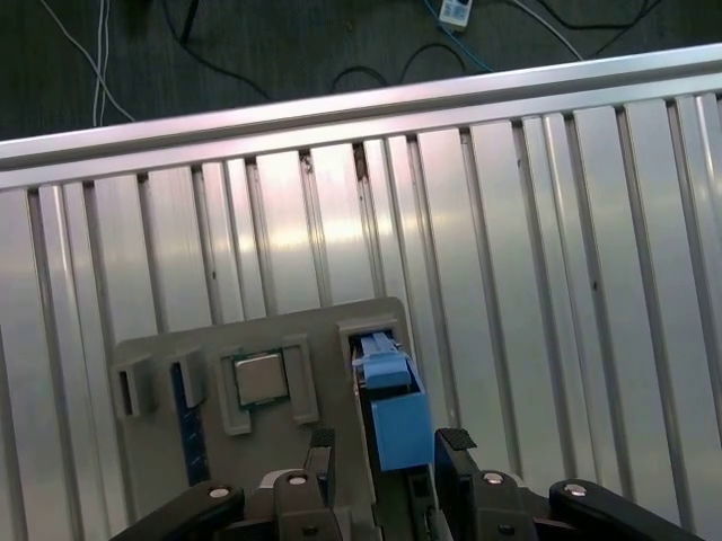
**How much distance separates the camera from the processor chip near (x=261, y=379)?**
It's roughly 306 mm from the lens.

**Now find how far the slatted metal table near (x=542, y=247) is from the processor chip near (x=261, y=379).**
approx 225 mm

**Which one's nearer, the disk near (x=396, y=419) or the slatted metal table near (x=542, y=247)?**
Going with the disk.

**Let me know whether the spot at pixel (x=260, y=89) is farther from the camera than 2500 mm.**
No

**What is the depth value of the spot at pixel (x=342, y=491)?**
314 mm or so.

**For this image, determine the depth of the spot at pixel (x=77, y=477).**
Approximately 318 mm.

